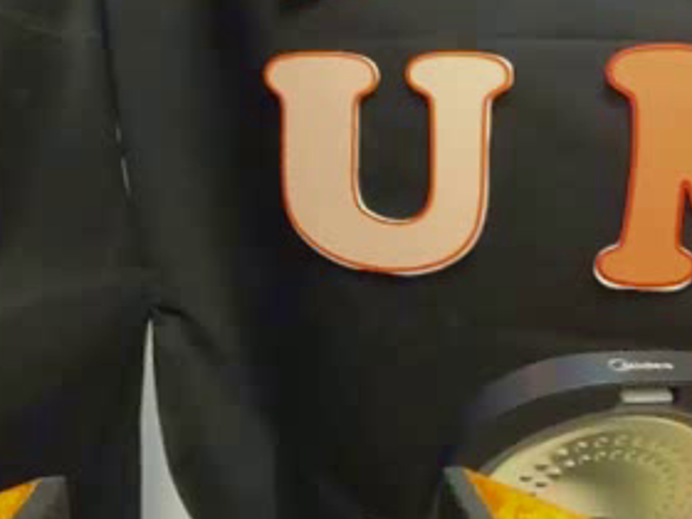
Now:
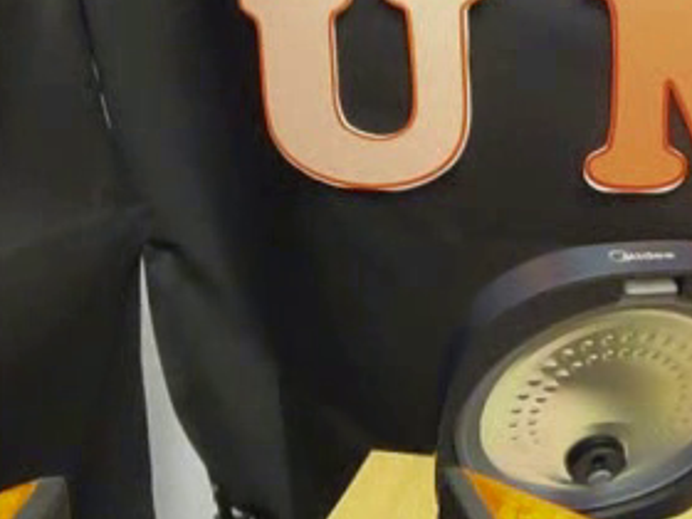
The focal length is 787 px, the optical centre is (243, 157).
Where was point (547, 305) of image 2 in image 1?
[545, 408]
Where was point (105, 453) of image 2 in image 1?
[98, 501]
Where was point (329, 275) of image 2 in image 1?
[334, 352]
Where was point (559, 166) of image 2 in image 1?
[570, 261]
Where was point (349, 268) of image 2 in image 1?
[354, 346]
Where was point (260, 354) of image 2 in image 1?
[258, 422]
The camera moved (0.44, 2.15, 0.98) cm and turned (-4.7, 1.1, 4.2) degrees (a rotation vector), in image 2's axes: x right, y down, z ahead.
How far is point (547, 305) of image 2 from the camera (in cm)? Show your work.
Same point in image 1: (545, 408)
Lens distortion: too large to triangulate
Estimated depth ≈ 39.8 cm
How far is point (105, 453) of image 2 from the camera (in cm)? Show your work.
Same point in image 1: (98, 501)
Lens distortion: too large to triangulate
Estimated depth ≈ 104.5 cm
